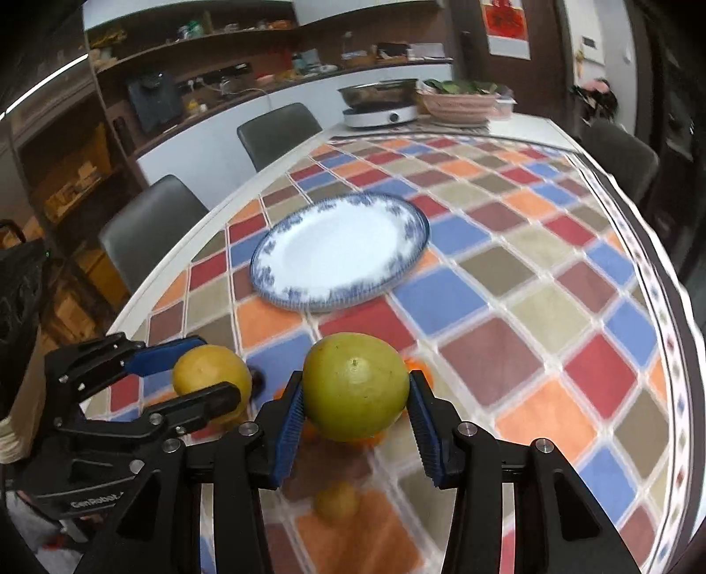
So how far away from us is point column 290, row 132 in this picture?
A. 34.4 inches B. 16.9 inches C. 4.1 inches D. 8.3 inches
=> A. 34.4 inches
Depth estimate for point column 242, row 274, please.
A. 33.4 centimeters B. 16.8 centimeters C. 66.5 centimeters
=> A. 33.4 centimeters
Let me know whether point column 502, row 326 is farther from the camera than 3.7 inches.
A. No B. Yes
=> B. Yes
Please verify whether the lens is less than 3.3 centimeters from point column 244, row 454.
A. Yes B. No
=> B. No
